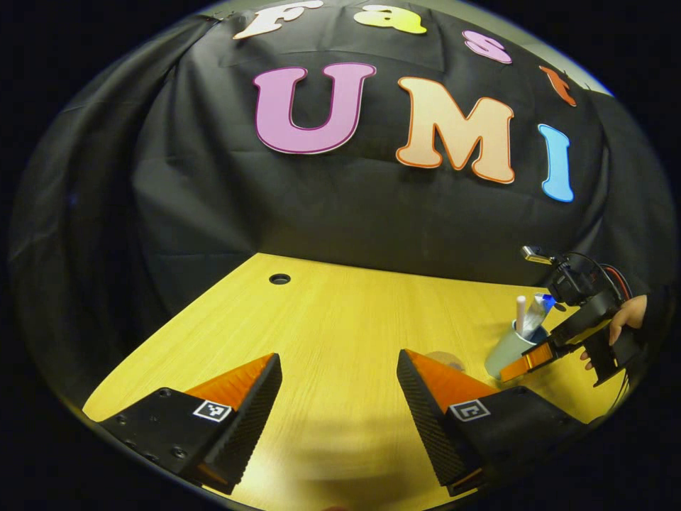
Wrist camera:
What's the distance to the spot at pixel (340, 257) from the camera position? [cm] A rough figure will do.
Roughly 61 centimetres from the viewpoint.
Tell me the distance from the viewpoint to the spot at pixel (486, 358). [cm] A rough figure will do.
About 30 centimetres.
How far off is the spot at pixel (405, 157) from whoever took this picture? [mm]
Maybe 464 millimetres.
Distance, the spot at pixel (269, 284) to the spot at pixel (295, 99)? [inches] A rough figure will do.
About 20 inches apart.
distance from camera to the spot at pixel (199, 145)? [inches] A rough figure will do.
Depth: 17 inches.
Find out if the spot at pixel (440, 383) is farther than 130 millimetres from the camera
no
